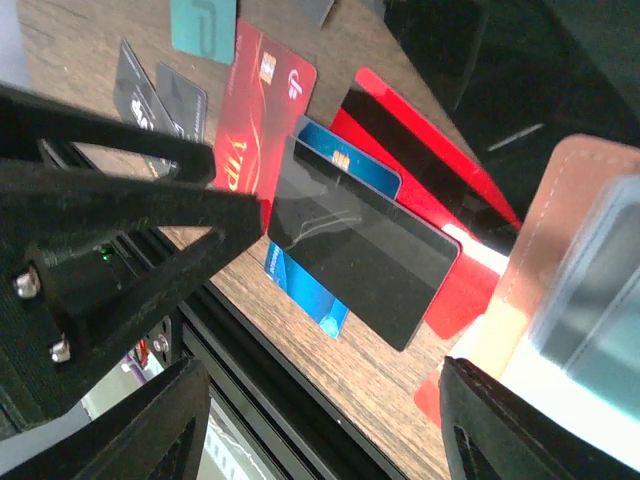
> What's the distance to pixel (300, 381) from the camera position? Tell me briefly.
241 mm, roughly.
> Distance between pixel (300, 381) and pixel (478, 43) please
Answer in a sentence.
It's about 203 mm.
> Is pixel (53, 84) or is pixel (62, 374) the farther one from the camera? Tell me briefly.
Farther: pixel (53, 84)
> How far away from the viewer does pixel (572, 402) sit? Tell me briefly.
Close to 102 mm.
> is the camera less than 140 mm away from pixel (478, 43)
yes
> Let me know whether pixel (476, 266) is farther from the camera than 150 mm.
no
